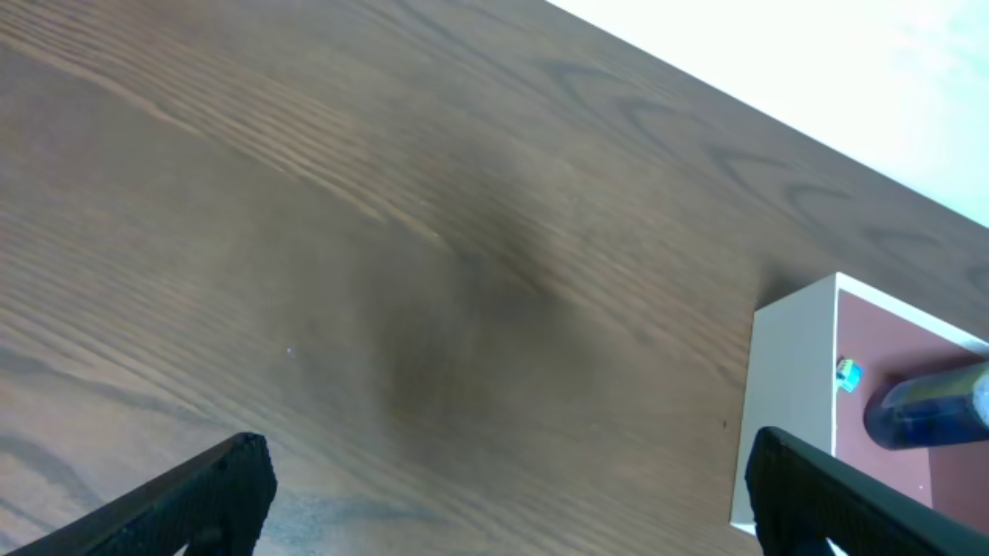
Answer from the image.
the bottle near 932,411 distance (gripper tips): 0.43 m
